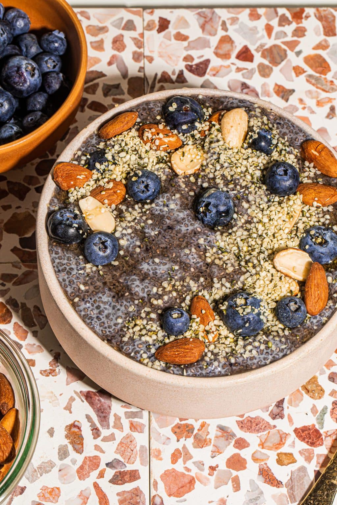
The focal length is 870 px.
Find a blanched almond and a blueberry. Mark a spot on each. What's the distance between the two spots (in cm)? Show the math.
Blanched almond: pixel (293, 263), depth ≈ 38.1 cm
Blueberry: pixel (242, 314), depth ≈ 36.7 cm
Difference in the image plane ≈ 3.2 cm
Depth difference = 38.1 − 36.7 = 1.4 cm
Straight-line distance = √(difference in the image plane² + depth difference²) = √(3.2² + 1.4²) = 3.5 cm
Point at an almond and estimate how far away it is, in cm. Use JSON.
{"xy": [316, 290], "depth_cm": 37.3}
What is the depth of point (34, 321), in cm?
43.5
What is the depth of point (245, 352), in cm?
36.8
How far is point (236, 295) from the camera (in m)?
0.374
